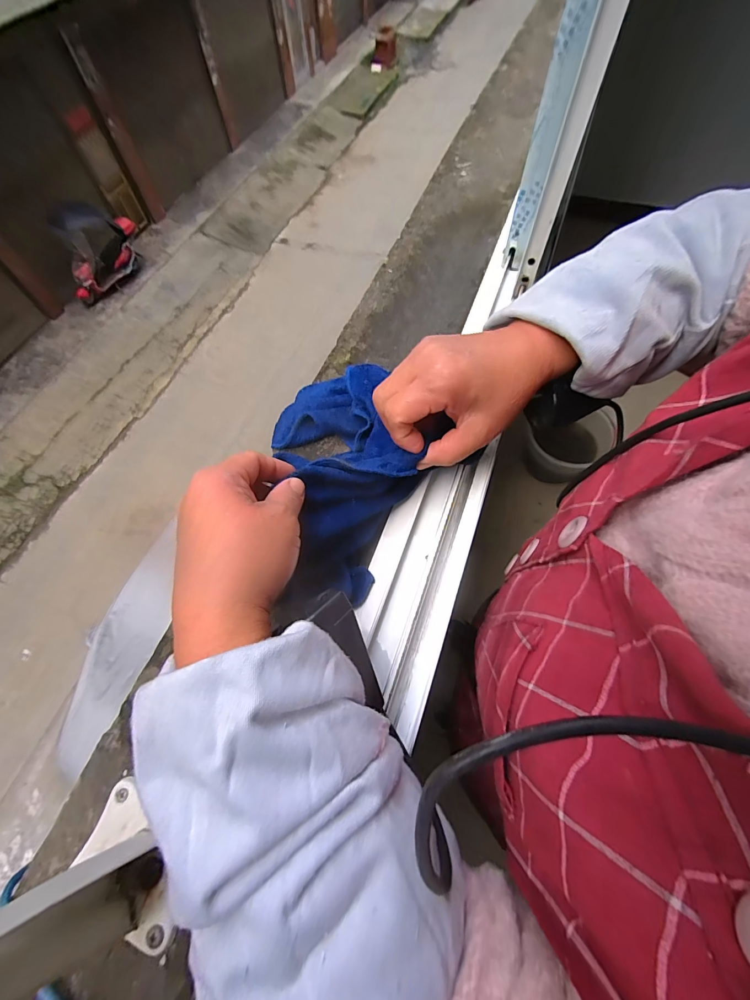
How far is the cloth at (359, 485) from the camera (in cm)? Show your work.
Edges: (339, 376), (361, 606)
Actual size ≈ 20.4 cm
Size in pixels = √((361 - 339)² + (606 - 376)²) = 231 px
Focal length ≈ 380 px
Distance from the camera = focal length × actual size / size in pixels = 380 × 20.4 / 231 = 33.6 cm
